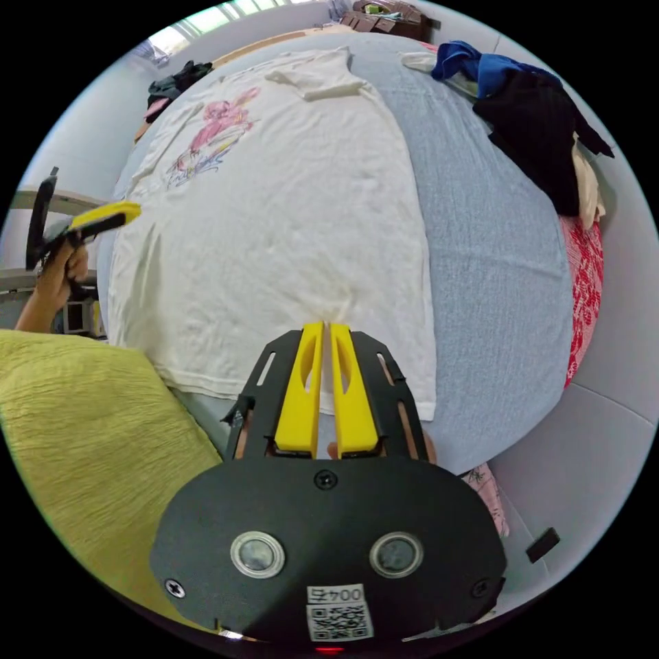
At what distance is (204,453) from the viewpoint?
209 millimetres

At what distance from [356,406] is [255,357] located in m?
0.17

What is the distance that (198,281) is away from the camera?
0.22m

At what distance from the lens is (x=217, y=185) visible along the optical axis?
200 mm

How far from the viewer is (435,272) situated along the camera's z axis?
17.8 cm

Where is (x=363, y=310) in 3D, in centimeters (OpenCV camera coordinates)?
(3.2, -2.4, 19.0)

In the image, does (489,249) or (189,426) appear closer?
(489,249)

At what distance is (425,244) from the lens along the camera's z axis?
0.17 metres

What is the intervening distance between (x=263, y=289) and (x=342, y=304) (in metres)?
0.09

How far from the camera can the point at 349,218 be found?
182 millimetres

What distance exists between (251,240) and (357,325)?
15.8 cm

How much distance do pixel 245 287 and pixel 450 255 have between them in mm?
233

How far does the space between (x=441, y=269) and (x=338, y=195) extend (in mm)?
138

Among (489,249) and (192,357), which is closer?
(489,249)

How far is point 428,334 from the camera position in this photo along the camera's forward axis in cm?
18.1

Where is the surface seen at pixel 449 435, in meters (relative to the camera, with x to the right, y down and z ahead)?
(0.148, 0.126, 0.192)

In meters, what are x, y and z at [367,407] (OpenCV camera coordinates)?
(0.014, 0.029, 0.072)

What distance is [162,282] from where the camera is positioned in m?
0.23

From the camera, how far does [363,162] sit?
6.72 inches

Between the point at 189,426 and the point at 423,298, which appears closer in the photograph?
the point at 423,298

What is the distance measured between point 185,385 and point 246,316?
0.531 feet
